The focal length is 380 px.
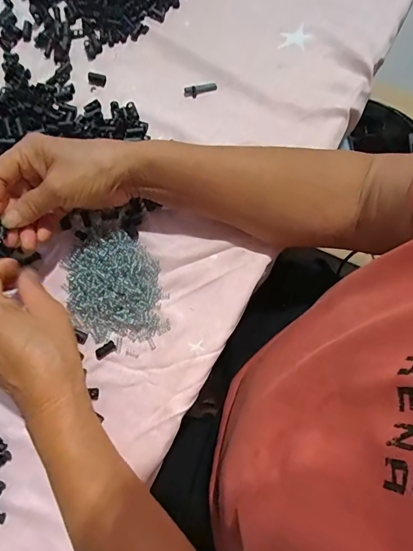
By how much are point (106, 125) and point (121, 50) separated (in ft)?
0.313

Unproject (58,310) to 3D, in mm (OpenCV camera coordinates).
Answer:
(-120, 29, 312)

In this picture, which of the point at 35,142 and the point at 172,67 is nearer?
the point at 35,142

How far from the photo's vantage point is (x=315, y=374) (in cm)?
29.3

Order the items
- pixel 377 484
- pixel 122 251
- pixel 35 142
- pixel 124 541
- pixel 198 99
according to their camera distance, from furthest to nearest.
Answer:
1. pixel 198 99
2. pixel 122 251
3. pixel 35 142
4. pixel 124 541
5. pixel 377 484

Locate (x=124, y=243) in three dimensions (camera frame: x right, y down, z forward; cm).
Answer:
(-8.0, -3.1, 37.5)

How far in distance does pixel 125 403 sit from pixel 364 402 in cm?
21.9

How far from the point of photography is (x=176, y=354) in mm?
368

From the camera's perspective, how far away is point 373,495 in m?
0.198

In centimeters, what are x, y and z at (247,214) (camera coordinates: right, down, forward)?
(3.7, -5.6, 34.9)

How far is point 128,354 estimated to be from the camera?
369 millimetres

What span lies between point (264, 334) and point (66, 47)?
0.395m

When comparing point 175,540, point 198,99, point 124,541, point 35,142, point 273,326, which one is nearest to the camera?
point 124,541

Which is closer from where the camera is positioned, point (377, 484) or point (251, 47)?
point (377, 484)

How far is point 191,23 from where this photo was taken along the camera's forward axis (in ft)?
1.396

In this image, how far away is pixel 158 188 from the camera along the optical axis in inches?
13.38

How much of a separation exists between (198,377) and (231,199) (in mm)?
168

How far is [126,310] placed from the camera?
1.201 feet

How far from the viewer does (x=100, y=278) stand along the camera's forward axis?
36.4cm

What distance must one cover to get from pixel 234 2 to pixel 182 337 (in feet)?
1.238

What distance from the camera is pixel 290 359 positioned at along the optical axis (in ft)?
1.092

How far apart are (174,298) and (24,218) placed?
15.1 centimetres
